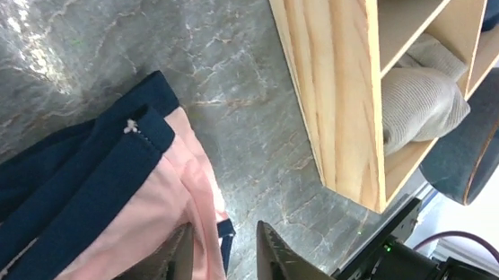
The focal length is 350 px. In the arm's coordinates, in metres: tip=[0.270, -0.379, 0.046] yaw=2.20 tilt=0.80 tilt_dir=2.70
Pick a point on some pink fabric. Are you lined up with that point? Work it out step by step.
Pink fabric: pixel (179, 193)
Where the gripper would land, going straight down: (207, 218)
Gap right in the picture ≈ -0.010 m
Gap up in the picture ≈ 0.016 m
Picture right, in the arm's axes = (cos(yaw), sin(yaw)) = (cos(2.20), sin(2.20)) = (-0.589, 0.808)
Picture up, in the arm's axes = (-sin(yaw), cos(yaw)) = (-0.808, -0.589)
Move = gap right × picture right + gap up × picture up = -0.010 × (-0.589, 0.808) + 0.016 × (-0.808, -0.589) = (-0.007, -0.018) m
New position = tip + move = (0.270, -0.379) + (-0.007, -0.018) = (0.263, -0.397) m
Length of the move = √((-0.007)² + (-0.018)²) = 0.019 m
Lined up (within 0.02 m)? 0.019 < 0.02, so yes
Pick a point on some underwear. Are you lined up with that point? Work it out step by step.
Underwear: pixel (82, 205)
Where the gripper would land, going straight down: (207, 218)
Gap right in the picture ≈ -0.051 m
Gap up in the picture ≈ 0.031 m
Picture right, in the arm's axes = (cos(yaw), sin(yaw)) = (cos(2.20), sin(2.20)) = (-0.589, 0.808)
Picture up, in the arm's axes = (-sin(yaw), cos(yaw)) = (-0.808, -0.589)
Move = gap right × picture right + gap up × picture up = -0.051 × (-0.589, 0.808) + 0.031 × (-0.808, -0.589) = (0.005, -0.059) m
New position = tip + move = (0.270, -0.379) + (0.005, -0.059) = (0.275, -0.438) m
Length of the move = √(0.005² + (-0.059)²) = 0.059 m
Lined up (within 0.02 m)? 0.059 ≥ 0.02, so no
